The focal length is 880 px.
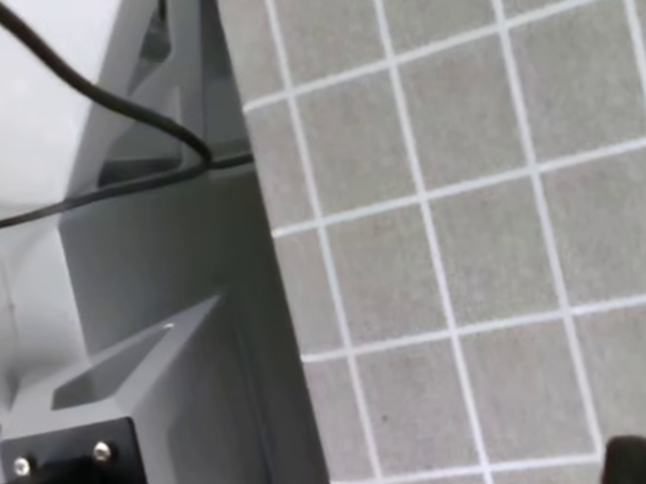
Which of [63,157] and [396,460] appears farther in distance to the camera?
[63,157]

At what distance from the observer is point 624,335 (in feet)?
0.794

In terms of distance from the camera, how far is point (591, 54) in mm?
239

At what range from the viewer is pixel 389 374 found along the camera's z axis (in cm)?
26.8

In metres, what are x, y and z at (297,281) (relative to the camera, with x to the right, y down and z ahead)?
(-0.008, 0.012, 0.278)

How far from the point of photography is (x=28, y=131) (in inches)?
13.86

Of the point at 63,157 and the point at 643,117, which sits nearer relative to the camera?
the point at 643,117

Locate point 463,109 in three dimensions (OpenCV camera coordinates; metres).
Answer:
(0.040, -0.038, 0.253)

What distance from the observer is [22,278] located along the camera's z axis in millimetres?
388

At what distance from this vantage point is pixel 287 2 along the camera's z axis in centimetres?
27.1

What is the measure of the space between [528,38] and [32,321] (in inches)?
9.80

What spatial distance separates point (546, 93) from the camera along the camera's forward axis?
24.4 centimetres

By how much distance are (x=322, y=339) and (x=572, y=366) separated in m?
0.076

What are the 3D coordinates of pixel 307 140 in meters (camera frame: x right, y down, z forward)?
(-0.005, -0.031, 0.271)

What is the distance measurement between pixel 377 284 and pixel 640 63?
96mm

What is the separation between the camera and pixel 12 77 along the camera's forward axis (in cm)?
34.0

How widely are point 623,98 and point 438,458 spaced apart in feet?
0.381

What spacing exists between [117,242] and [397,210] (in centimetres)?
17.4

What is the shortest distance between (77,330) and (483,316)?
0.653 feet

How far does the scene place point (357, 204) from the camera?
0.267 metres

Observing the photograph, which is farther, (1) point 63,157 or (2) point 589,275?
(1) point 63,157
